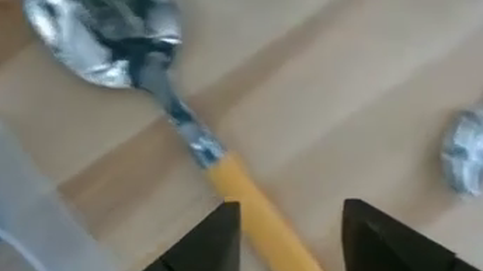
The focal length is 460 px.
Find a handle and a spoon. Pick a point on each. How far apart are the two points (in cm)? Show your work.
Handle: pixel (285, 254), depth ≈ 20.0 cm
Spoon: pixel (98, 6), depth ≈ 13.7 cm
Offset across the image ≈ 11.0 cm
Depth offset = 20.0 − 13.7 = 6.3 cm
Distance = √(offset across the image² + depth offset²) = √(11.0² + 6.3²) = 12.7 cm
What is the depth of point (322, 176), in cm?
19.8
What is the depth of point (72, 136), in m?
0.163
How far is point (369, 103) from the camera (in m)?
0.192
